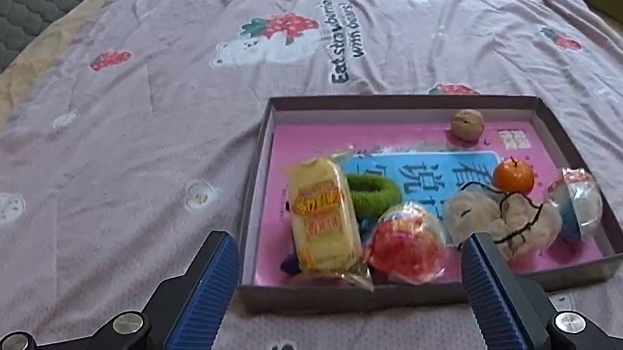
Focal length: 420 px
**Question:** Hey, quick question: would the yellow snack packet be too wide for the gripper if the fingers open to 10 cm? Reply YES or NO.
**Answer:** NO

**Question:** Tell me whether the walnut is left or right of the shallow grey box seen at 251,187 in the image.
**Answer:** right

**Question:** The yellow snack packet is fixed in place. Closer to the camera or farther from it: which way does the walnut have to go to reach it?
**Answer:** closer

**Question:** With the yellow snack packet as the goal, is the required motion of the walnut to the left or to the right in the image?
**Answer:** left

